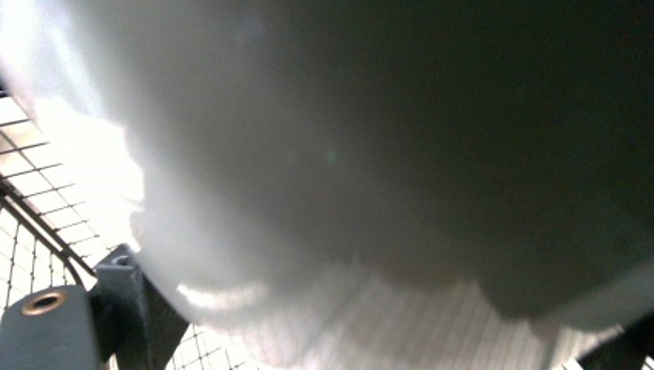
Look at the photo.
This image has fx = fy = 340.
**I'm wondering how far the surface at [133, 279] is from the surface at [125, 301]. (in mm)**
5

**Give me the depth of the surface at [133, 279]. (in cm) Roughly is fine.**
6

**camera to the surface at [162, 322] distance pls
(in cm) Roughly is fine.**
7

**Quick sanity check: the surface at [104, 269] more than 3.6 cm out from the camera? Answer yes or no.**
Yes.

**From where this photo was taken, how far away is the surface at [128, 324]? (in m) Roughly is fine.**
0.06

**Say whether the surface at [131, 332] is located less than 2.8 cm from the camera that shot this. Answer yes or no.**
No.

